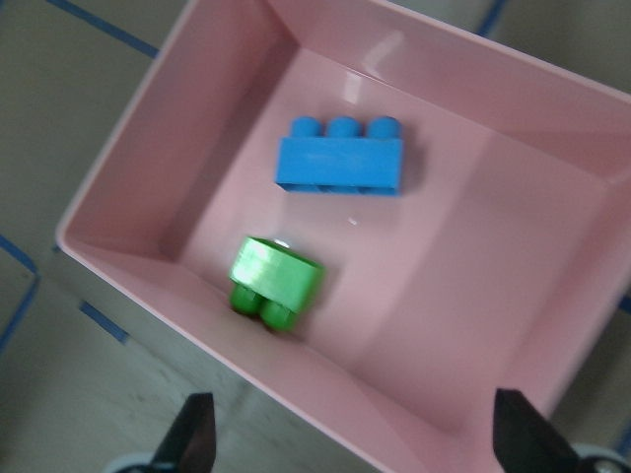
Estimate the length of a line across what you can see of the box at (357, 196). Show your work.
Actual span ≈ 32.3 cm
Edges: (148, 74), (596, 336)
Span in pixels = √((596 − 148)² + (336 − 74)²) = 519 px
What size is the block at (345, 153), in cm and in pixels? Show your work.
Actual span ≈ 9.5 cm
Edges: (279, 151), (401, 156)
Span in pixels = √((401 − 279)² + (156 − 151)²) = 122 px
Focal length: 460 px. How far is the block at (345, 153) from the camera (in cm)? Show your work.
Depth = focal length × actual span ÷ span in pixels = 460 × 9.5 ÷ 122 = 35.8 cm
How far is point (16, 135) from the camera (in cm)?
47.2
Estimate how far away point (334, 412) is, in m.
0.283
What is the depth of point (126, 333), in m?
0.414
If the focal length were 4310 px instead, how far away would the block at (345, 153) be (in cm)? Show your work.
Depth = focal length × actual span ÷ span in pixels = 4310 × 9.5 ÷ 122 = 335.6 cm
